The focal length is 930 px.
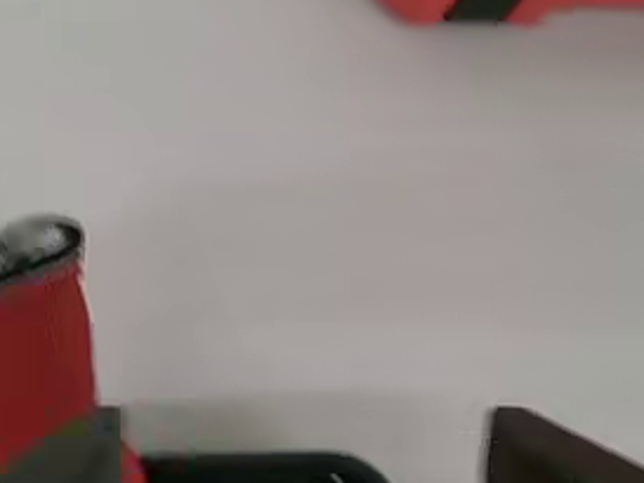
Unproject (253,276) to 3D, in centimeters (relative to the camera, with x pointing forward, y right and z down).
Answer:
(39.6, -3.0, 1.5)

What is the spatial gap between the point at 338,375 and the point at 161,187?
0.113 metres

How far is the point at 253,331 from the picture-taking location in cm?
38.6

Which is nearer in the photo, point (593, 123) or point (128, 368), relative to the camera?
point (128, 368)

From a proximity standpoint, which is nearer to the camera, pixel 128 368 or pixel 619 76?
pixel 128 368

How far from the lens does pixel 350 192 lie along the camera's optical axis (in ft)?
1.397

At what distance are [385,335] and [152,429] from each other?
0.108 metres

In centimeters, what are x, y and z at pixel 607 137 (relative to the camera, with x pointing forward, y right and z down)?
(47.6, 14.0, -5.1)

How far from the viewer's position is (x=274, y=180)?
41.9 cm

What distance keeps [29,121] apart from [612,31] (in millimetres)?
305

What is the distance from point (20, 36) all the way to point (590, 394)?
0.303 meters

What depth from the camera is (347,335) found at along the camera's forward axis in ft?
1.297

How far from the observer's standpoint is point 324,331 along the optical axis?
394 mm

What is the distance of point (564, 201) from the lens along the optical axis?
1.488 feet

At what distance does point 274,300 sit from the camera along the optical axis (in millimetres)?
394

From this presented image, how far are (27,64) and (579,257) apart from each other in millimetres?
269

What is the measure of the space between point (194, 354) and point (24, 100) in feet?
0.459

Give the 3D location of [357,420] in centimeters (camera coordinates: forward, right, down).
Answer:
(38.1, 1.4, 7.4)

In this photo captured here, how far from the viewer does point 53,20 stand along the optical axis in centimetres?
42.7

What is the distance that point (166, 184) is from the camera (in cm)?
40.5

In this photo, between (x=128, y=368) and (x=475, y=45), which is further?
(x=475, y=45)
